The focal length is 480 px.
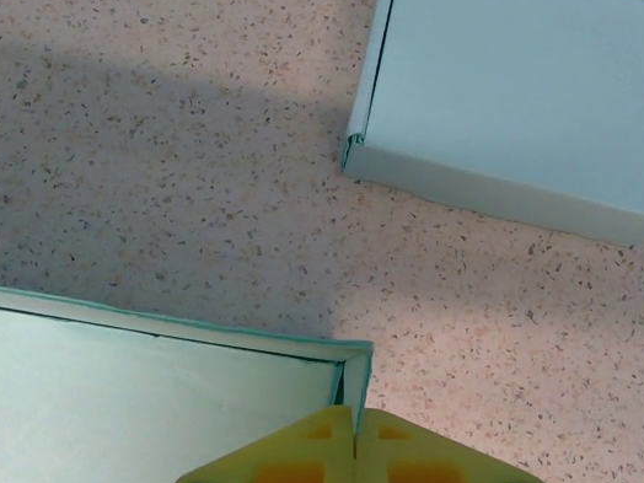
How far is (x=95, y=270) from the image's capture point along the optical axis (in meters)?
0.216

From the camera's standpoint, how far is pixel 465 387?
0.216 m

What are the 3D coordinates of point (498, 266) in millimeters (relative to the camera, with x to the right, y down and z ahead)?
(85, 12, 227)

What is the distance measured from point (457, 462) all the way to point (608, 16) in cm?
22.1

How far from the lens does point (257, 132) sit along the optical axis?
0.232 m

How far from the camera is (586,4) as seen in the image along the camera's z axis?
0.208m

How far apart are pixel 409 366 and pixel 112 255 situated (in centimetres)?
14.2

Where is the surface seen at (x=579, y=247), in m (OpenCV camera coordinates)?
(0.128, 0.003, 0.232)

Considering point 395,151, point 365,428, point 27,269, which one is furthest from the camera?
point 27,269

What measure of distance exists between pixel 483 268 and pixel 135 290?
0.525 feet

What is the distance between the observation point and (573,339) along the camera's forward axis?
0.732 feet

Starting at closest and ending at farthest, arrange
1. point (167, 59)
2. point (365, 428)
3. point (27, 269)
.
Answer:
1. point (365, 428)
2. point (27, 269)
3. point (167, 59)

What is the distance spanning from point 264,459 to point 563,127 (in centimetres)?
18.6

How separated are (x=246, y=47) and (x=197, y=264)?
109mm

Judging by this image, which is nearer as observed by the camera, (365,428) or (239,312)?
(365,428)

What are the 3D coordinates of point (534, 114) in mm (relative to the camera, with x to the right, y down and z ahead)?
(89, -53, 198)

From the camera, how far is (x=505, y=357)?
0.220 meters

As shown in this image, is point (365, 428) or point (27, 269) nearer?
point (365, 428)

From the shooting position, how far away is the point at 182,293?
21.6 centimetres

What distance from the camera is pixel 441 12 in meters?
0.203

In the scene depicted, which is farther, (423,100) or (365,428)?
(423,100)

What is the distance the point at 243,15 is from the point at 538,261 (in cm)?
18.9

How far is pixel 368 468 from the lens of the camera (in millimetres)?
66
